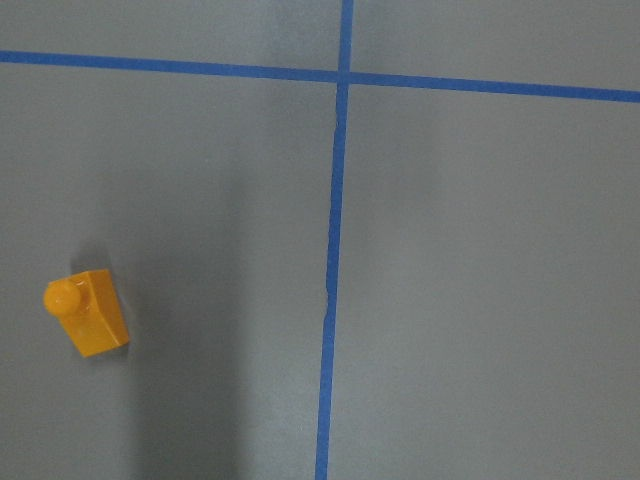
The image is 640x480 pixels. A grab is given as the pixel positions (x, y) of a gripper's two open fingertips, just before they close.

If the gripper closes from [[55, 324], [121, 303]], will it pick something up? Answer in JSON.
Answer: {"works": true}

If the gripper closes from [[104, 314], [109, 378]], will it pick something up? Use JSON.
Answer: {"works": false, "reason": "finger_hits_object"}

